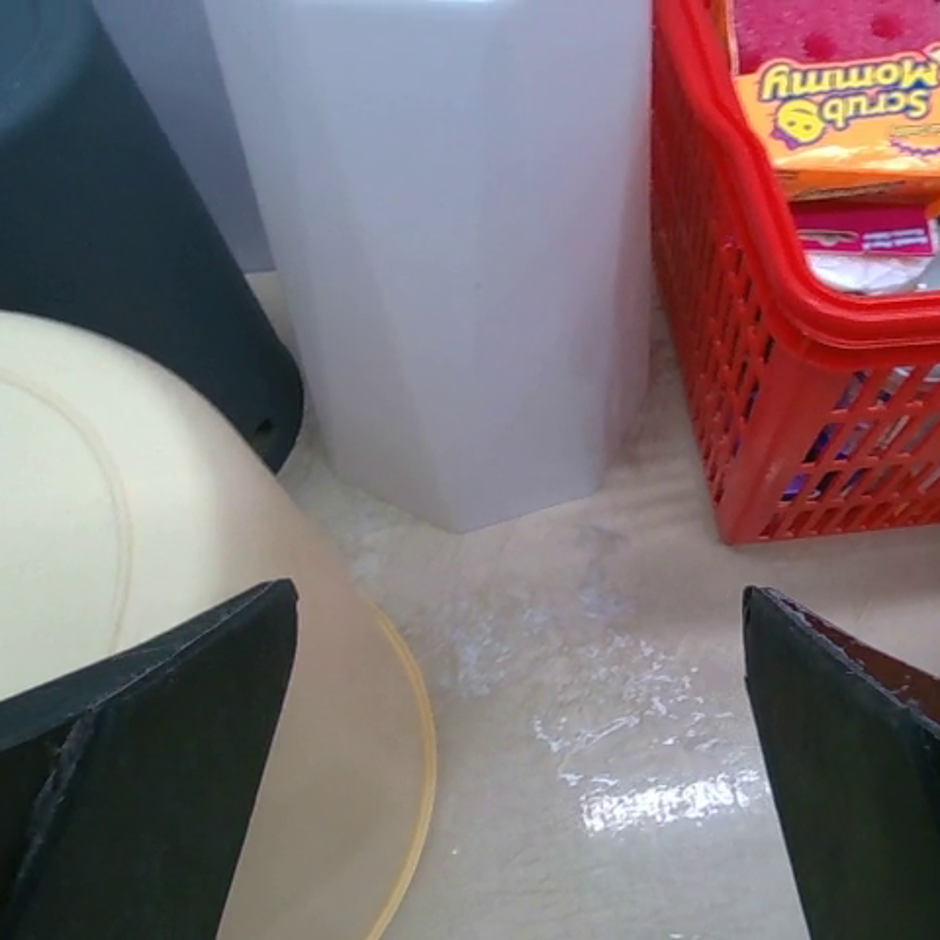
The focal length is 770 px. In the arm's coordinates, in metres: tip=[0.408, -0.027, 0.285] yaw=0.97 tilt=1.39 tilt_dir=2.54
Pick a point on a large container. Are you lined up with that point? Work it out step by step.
Large container: pixel (449, 147)
Going straight down, the gripper lands at: (539, 809)
Gap right in the image ≈ -0.029 m
Gap up in the image ≈ 0.171 m
Image right, in the arm's axes = (cos(yaw), sin(yaw)) = (cos(0.97), sin(0.97)) = (0.565, 0.825)
Image up, in the arm's axes = (-sin(yaw), cos(yaw)) = (-0.825, 0.565)
Move = gap right * image right + gap up * image up = -0.029 * (0.565, 0.825) + 0.171 * (-0.825, 0.565) = (-0.157, 0.073) m
Target = tip + move = (0.408, -0.027) + (-0.157, 0.073) = (0.251, 0.046) m
Length of the move = sqrt((-0.157)^2 + 0.073^2) = 0.173 m
Lined up (within 0.02 m)? 0.173 >= 0.02, so no
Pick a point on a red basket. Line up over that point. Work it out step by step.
Red basket: pixel (848, 412)
Going straight down, the gripper lands at: (539, 809)
Gap right in the image ≈ 0.121 m
Gap up in the image ≈ 0.119 m
Image right, in the arm's axes = (cos(yaw), sin(yaw)) = (cos(0.97), sin(0.97)) = (0.565, 0.825)
Image up, in the arm's axes = (-sin(yaw), cos(yaw)) = (-0.825, 0.565)
Move = gap right * image right + gap up * image up = 0.121 * (0.565, 0.825) + 0.119 * (-0.825, 0.565) = (-0.030, 0.167) m
Target = tip + move = (0.408, -0.027) + (-0.030, 0.167) = (0.378, 0.140) m
Length of the move = sqrt((-0.030)^2 + 0.167^2) = 0.170 m
Lined up before moving (within 0.02 m)? 0.170 >= 0.02, so no
